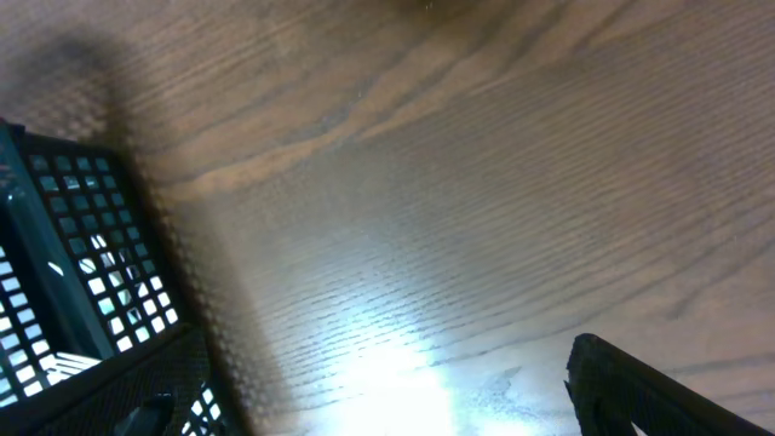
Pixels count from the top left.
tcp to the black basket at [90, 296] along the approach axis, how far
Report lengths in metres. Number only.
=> 0.095
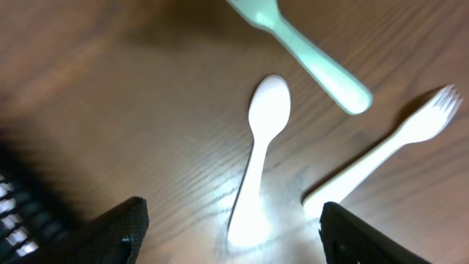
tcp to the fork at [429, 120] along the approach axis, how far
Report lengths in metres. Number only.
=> 0.118
